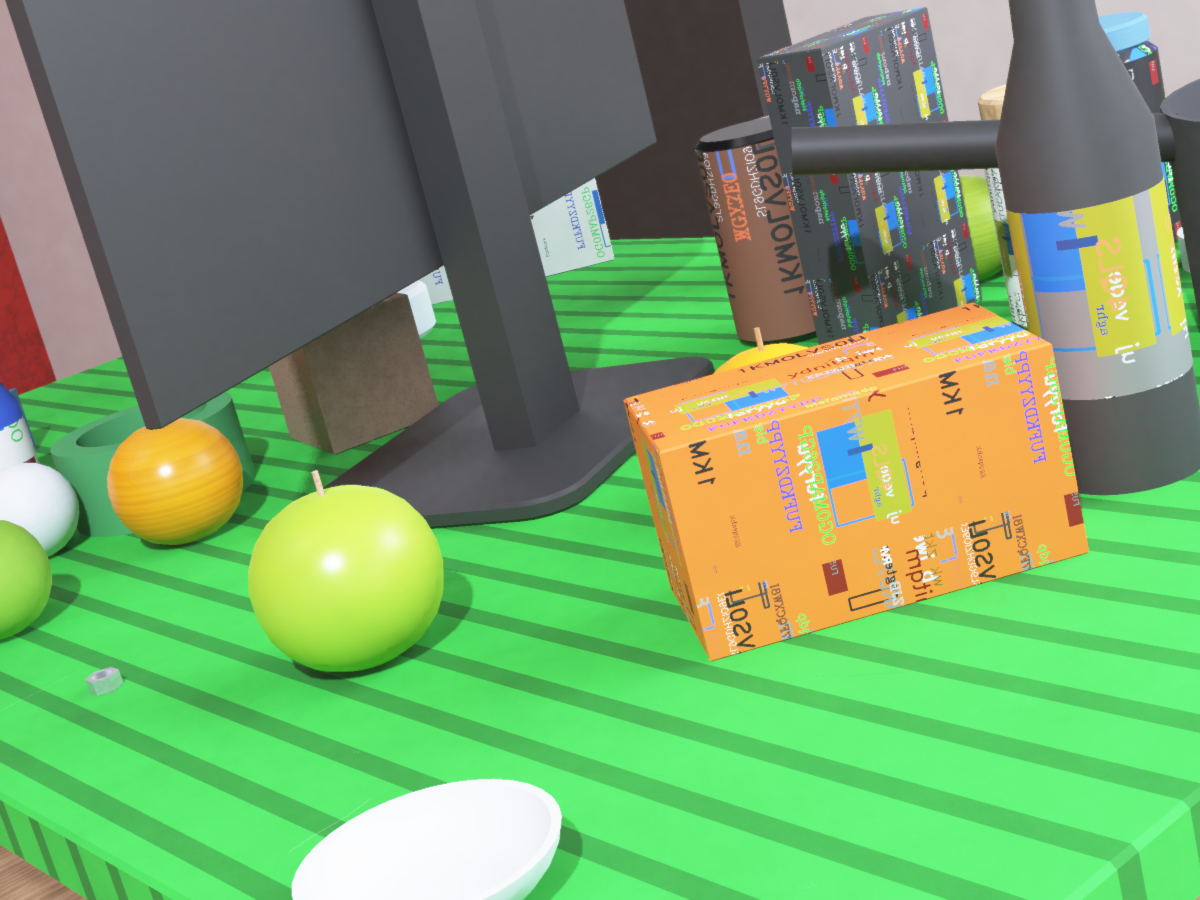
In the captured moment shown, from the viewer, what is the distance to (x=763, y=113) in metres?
2.472

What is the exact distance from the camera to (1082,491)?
734mm

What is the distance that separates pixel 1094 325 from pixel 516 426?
0.341 m

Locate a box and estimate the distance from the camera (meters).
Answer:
(357, 380), 1.074 meters

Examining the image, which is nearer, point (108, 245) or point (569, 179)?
point (108, 245)

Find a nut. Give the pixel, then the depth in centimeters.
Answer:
(104, 681), 78.7 centimeters

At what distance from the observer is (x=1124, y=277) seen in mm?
697

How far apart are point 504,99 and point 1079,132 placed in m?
0.405

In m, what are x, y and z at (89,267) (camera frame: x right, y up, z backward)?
(-1.415, 0.506, -5.134)

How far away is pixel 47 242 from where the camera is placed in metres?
5.141

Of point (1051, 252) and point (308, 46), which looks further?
point (308, 46)

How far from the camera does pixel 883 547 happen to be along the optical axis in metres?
0.665

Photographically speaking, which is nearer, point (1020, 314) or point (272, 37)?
point (272, 37)

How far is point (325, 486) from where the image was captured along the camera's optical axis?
0.978 m

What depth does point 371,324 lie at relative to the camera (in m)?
1.074

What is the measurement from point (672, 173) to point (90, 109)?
1978 mm

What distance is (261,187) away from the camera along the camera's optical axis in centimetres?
80.9

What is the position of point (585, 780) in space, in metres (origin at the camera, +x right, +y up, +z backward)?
(-0.005, -0.108, -0.602)

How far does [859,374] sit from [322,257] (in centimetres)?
28.6
